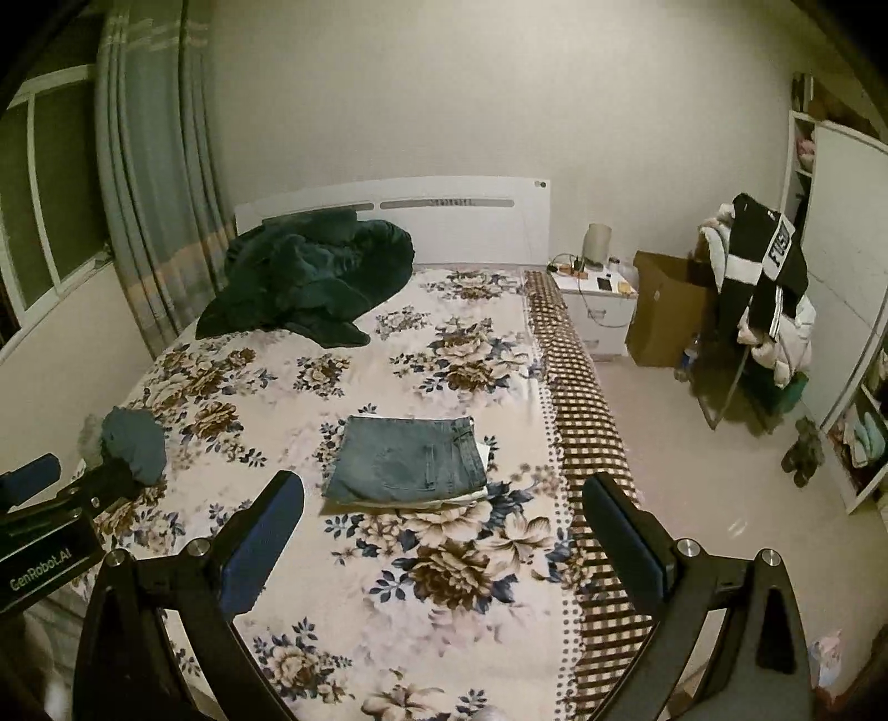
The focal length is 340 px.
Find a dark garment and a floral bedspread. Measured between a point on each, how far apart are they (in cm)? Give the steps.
Dark garment: pixel (389, 459), depth ≈ 74.8 cm
Floral bedspread: pixel (383, 614), depth ≈ 53.3 cm
Gap across the image ≈ 27.0 cm
Depth gap = 74.8 − 53.3 = 21.5 cm
Total distance = √(gap across the image² + depth gap²) = √(27.0² + 21.5²) = 34.5 cm
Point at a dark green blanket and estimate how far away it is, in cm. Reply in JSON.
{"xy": [303, 274], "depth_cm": 127.2}
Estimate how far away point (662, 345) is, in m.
1.76
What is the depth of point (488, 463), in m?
0.81
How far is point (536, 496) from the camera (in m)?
0.72
